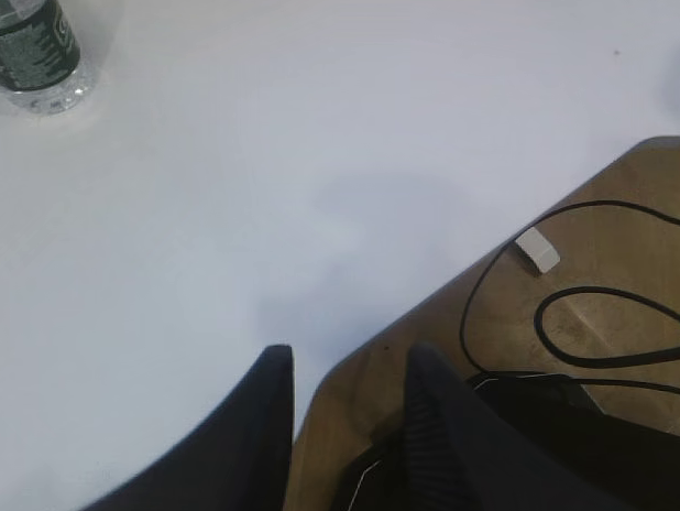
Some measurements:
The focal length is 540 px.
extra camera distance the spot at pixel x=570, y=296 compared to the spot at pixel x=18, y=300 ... 0.916 m.
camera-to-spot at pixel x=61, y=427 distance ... 0.304 m.
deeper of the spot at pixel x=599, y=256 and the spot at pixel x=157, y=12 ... The spot at pixel x=599, y=256.
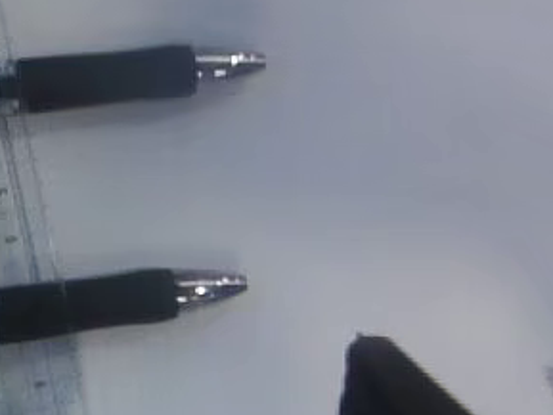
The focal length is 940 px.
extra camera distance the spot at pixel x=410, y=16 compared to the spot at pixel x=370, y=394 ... 0.110 m.
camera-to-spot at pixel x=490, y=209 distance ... 0.223 m.
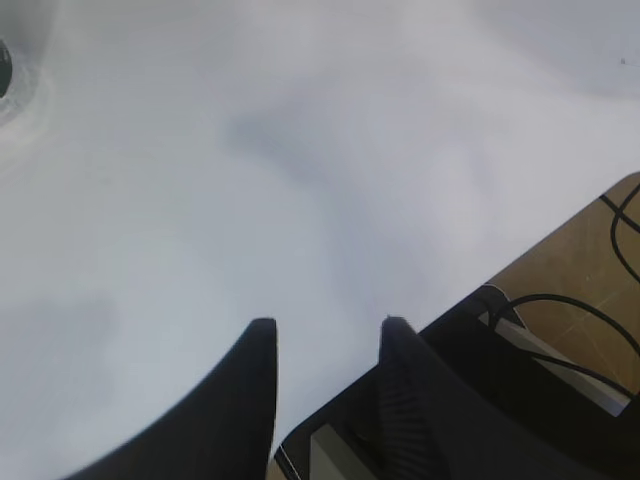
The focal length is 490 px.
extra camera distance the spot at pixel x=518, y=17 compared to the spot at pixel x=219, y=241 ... 0.057 m.
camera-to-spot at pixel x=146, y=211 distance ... 0.315 m.
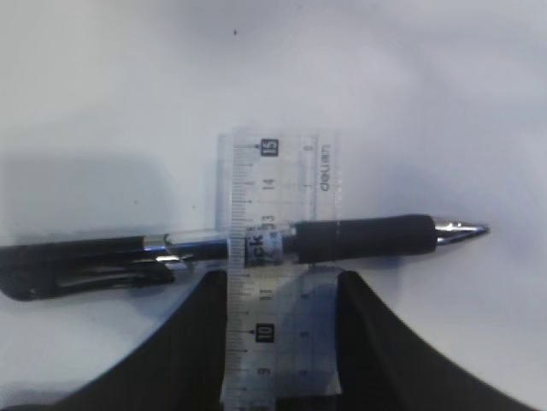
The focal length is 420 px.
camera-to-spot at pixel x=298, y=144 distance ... 0.124 m.
